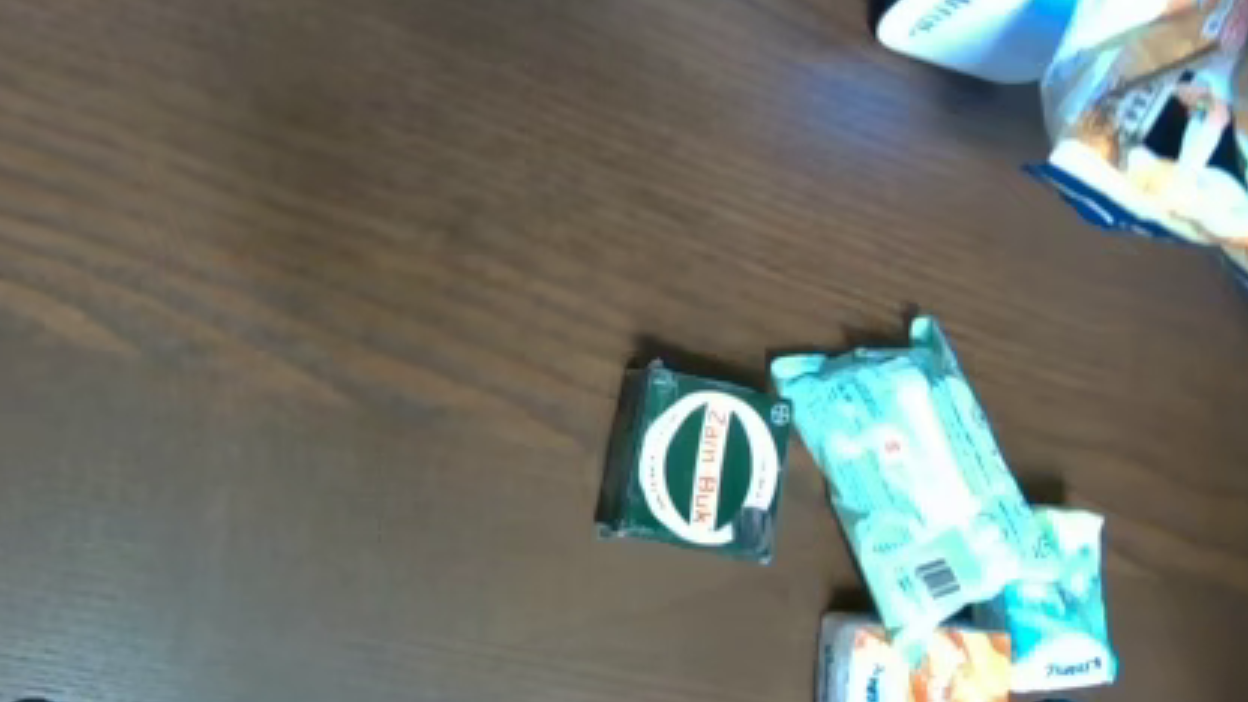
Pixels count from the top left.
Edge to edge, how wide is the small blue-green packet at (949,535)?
66 mm
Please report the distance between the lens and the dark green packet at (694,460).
357 mm
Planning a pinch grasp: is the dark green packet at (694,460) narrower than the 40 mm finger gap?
no
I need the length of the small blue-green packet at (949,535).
105 mm
